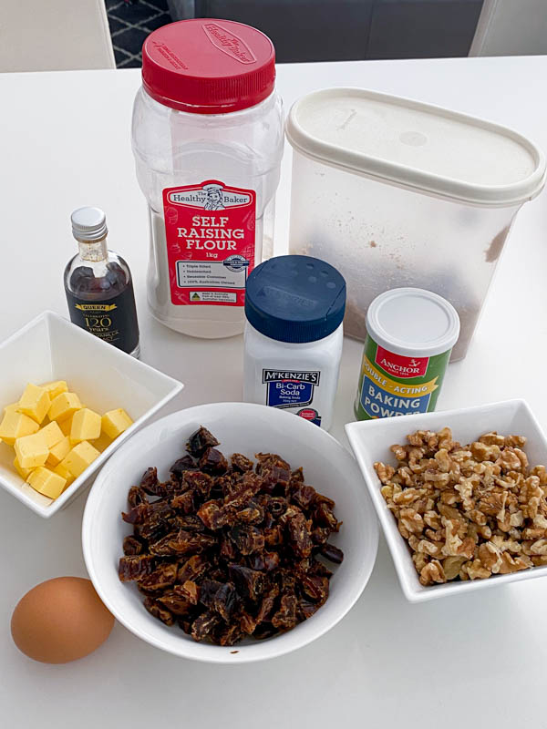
> Quick check: how far is the dark glass bottle at 100,284 from the point at 25,210?
21.0 cm
> What is the Euclidean distance between the large white bowl at 246,441 and the red screw lid at 208,66?
23.8 cm
> From the camera, how far is the dark glass bottle at 100,284?
71.9 cm
> Estimate depth: the large white bowl at 246,441.
69.8 cm
> Looking at this photo, what's the depth of the baking powder container at 405,353?
68.1 cm
